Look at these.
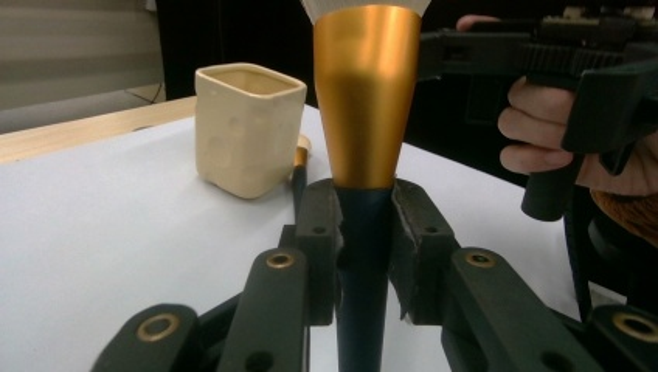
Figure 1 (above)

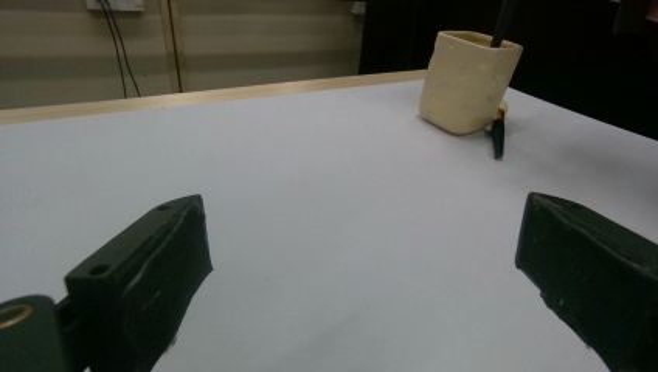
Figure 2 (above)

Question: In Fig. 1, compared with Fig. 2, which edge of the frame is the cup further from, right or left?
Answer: right

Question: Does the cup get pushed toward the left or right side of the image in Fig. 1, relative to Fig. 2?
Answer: left

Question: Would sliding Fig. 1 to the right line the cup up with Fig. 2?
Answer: yes

